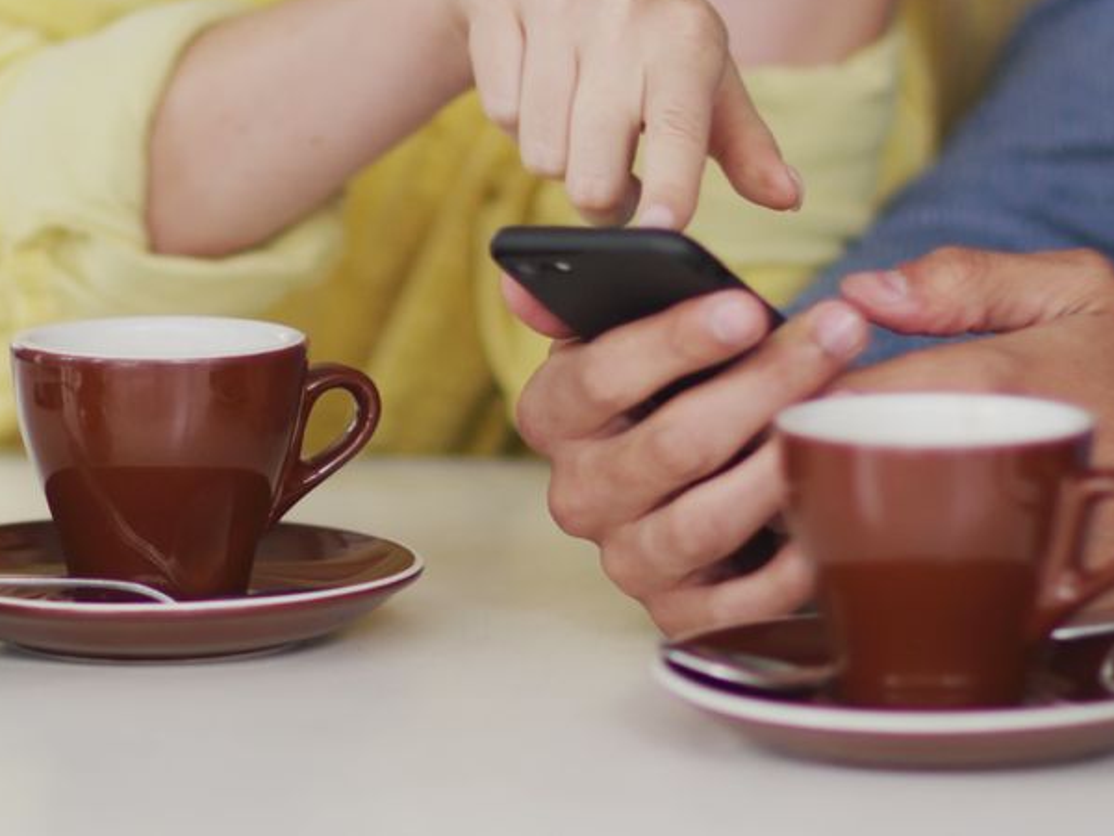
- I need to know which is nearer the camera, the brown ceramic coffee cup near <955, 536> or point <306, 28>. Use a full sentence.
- Between the brown ceramic coffee cup near <955, 536> and point <306, 28>, the one more in the foreground is the brown ceramic coffee cup near <955, 536>.
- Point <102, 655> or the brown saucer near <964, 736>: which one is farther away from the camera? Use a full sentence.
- Ranking point <102, 655> and the brown saucer near <964, 736> by depth, the farther comes out as point <102, 655>.
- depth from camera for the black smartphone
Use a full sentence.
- The black smartphone is at a depth of 0.948 meters.
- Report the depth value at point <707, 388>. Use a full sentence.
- Point <707, 388> lies at roughly 0.967 meters from the camera.
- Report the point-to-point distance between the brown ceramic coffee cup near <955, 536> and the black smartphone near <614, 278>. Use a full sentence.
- The segment joining the brown ceramic coffee cup near <955, 536> and the black smartphone near <614, 278> has a length of 0.143 meters.
